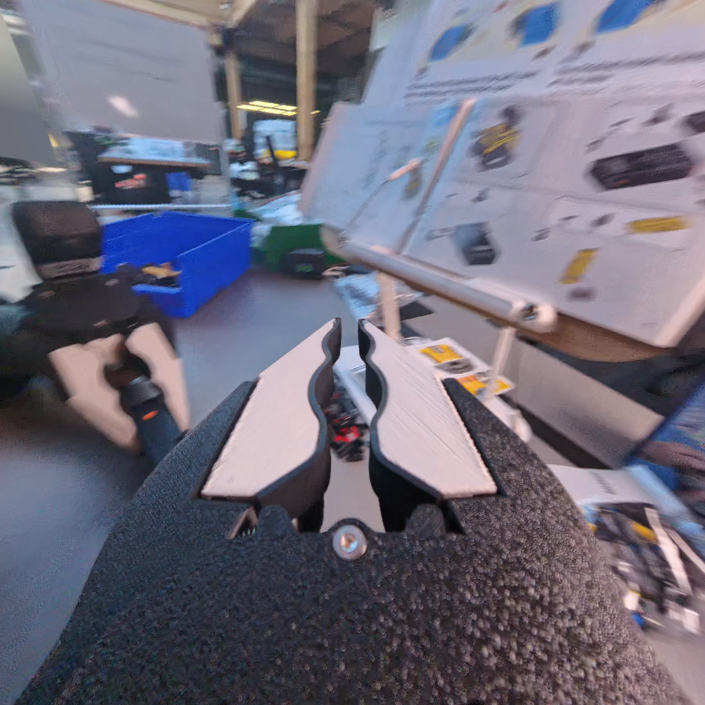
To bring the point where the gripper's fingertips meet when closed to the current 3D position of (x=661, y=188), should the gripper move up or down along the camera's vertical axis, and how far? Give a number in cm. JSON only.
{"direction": "up", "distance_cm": 7.5}

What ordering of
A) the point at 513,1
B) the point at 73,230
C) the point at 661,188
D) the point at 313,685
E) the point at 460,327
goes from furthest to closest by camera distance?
the point at 460,327
the point at 513,1
the point at 73,230
the point at 661,188
the point at 313,685

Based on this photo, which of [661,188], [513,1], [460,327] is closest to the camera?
[661,188]

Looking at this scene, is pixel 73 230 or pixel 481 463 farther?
pixel 73 230

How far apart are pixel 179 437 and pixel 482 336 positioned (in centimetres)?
45.9

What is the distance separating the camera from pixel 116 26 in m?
1.646

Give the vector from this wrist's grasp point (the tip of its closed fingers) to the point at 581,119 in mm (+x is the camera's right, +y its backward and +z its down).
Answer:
(145, -35, -133)

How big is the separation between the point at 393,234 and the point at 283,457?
254 millimetres

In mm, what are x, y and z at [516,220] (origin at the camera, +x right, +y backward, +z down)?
(114, -207, -92)

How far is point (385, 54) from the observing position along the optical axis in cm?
30.9

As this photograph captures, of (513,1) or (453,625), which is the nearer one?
(453,625)

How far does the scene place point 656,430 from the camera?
0.275 m

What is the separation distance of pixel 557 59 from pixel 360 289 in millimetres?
381

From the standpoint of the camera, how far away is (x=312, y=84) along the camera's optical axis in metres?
4.625

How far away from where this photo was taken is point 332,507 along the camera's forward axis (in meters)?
0.242

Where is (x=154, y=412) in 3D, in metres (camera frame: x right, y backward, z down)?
(-0.160, -0.239, 0.049)

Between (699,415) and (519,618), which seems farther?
(699,415)

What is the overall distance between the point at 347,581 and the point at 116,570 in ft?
0.133

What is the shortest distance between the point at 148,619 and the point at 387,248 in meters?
0.281

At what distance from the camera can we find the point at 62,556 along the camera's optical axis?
200 mm

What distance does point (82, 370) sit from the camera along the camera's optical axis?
0.227m

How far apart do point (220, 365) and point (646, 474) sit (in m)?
0.464

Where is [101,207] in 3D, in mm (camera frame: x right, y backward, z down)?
(-1756, -2067, -1012)

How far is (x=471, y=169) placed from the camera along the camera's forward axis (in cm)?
23.1

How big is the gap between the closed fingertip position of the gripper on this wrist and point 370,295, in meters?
0.389

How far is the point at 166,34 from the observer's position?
1766 millimetres

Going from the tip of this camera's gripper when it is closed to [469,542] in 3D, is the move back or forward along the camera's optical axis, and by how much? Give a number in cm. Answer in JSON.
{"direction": "back", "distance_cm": 10.1}
